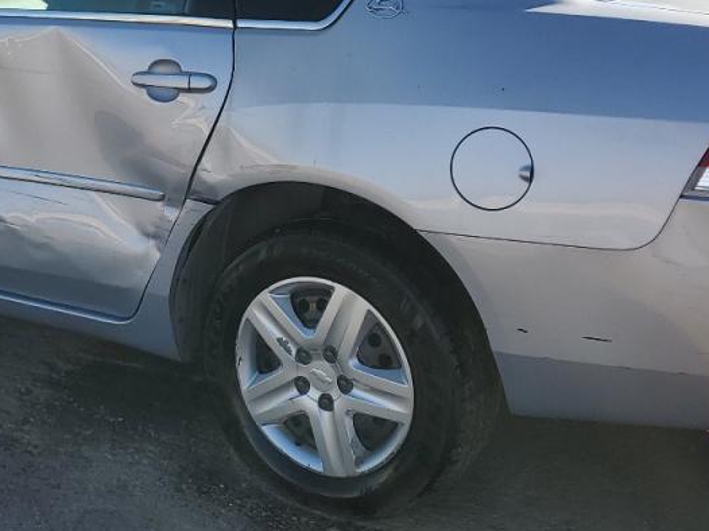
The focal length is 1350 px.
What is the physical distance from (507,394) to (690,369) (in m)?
0.43

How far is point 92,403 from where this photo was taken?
4.01 meters

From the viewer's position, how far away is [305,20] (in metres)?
3.23

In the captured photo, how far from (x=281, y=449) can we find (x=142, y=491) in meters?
0.40

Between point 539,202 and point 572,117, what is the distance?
0.63 feet

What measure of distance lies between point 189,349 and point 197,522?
0.46 meters

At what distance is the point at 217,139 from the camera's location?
3.28 metres

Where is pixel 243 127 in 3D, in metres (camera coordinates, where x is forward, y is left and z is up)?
(3.24, 0.27, 0.33)

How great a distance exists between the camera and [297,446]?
344 centimetres

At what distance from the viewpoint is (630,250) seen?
2.88 m

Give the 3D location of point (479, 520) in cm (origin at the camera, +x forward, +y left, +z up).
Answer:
(348, -31, -64)

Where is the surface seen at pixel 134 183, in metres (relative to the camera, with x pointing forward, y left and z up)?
(3.45, 0.57, 0.21)

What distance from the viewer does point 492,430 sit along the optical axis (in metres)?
3.33

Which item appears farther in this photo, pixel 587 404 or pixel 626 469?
pixel 626 469

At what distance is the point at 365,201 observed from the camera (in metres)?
3.19

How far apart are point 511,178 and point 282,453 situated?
97cm

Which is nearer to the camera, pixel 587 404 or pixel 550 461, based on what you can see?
pixel 587 404

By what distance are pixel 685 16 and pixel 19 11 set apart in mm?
1782

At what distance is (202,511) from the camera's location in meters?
3.45

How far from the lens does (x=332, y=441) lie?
3.34 meters
